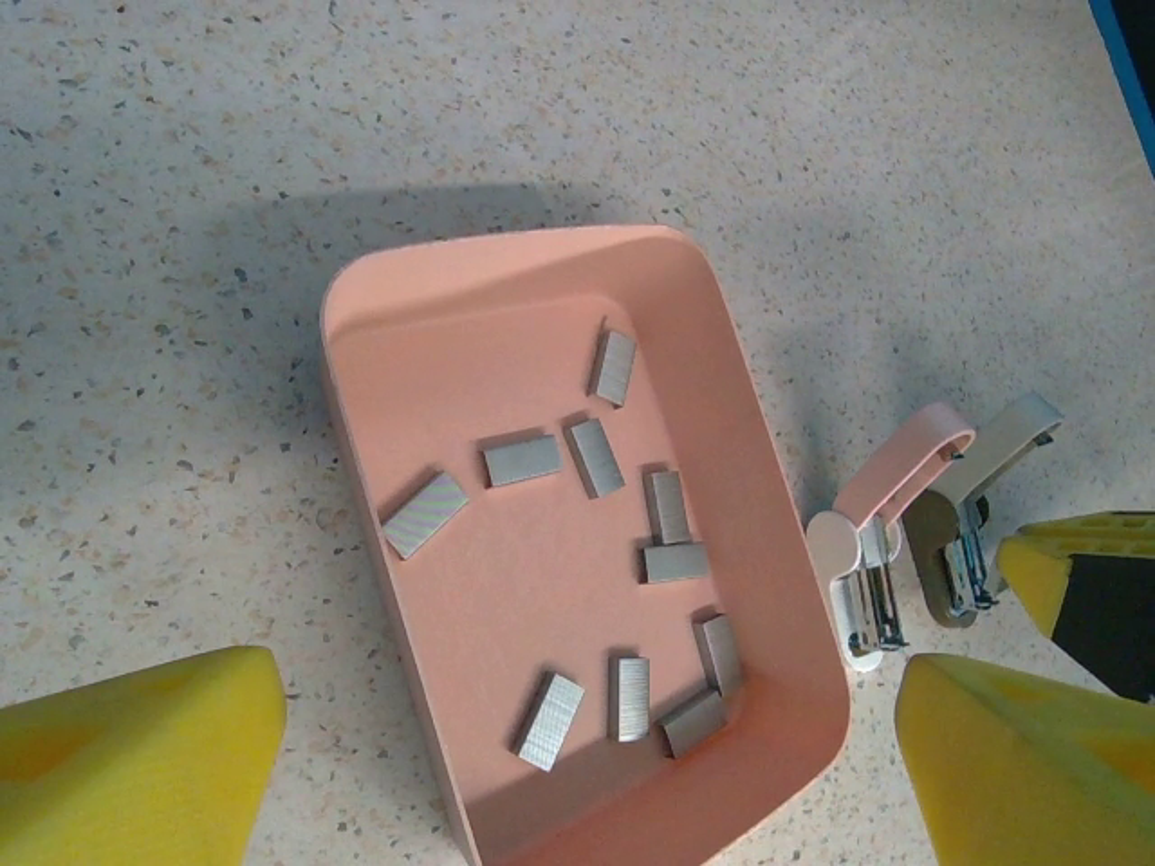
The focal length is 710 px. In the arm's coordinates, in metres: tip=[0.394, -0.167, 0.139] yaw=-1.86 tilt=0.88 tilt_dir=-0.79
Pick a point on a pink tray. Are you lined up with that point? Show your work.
Pink tray: at (459, 341)
Where the gripper would land, going straight down: (397, 659)
Gap right in the picture: about 0.020 m
Gap up in the picture: about 0.098 m
Picture right, in the arm's axes = (cos(yaw), sin(yaw)) = (cos(-1.86), sin(-1.86)) = (-0.285, -0.958)
Picture up, in the arm's axes = (-sin(yaw), cos(yaw)) = (0.958, -0.285)
Move = gap right * picture right + gap up * picture up = 0.020 * (-0.285, -0.958) + 0.098 * (0.958, -0.285) = (0.088, -0.047) m
New position = tip + move = (0.394, -0.167) + (0.088, -0.047) = (0.482, -0.214) m
Distance to move = sqrt(0.088^2 + (-0.047)^2) = 0.100 m
Lined up (within 0.02 m)? 0.100 >= 0.02, so no
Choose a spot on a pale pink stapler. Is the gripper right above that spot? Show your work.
Pale pink stapler: at (856, 536)
Where the gripper would land, going straight down: (397, 659)
Gap right in the picture: about 0.174 m
Gap up in the picture: about 0.042 m
Picture right, in the arm's axes = (cos(yaw), sin(yaw)) = (cos(-1.86), sin(-1.86)) = (-0.285, -0.958)
Picture up, in the arm's axes = (-sin(yaw), cos(yaw)) = (0.958, -0.285)
Move = gap right * picture right + gap up * picture up = 0.174 * (-0.285, -0.958) + 0.042 * (0.958, -0.285) = (-0.009, -0.179) m
New position = tip + move = (0.394, -0.167) + (-0.009, -0.179) = (0.385, -0.346) m
Distance to move = sqrt((-0.009)^2 + (-0.179)^2) = 0.179 m
Lined up (within 0.02 m)? 0.179 >= 0.02, so no
